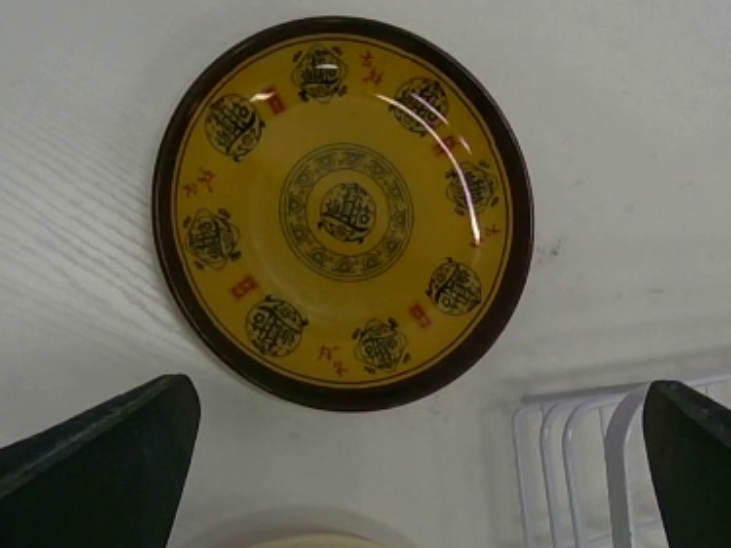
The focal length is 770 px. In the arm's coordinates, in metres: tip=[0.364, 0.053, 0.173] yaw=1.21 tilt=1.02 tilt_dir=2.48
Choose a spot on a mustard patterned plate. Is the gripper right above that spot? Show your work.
Mustard patterned plate: at (344, 211)
Spot straight below the gripper: (263, 375)
Gap right in the image ≈ 0.031 m
Gap up in the image ≈ 0.064 m
Image right, in the arm's axes = (cos(yaw), sin(yaw)) = (cos(1.21), sin(1.21)) = (0.353, 0.936)
Image up, in the arm's axes = (-sin(yaw), cos(yaw)) = (-0.936, 0.353)
Move = gap right · image right + gap up · image up = 0.031 · (0.353, 0.936) + 0.064 · (-0.936, 0.353) = (-0.049, 0.052) m
Goal = tip + move = (0.364, 0.053) + (-0.049, 0.052) = (0.315, 0.105) m
Distance to move = √((-0.049)² + 0.052²) = 0.071 m
Lined up (within 0.02 m)? 0.071 ≥ 0.02, so no
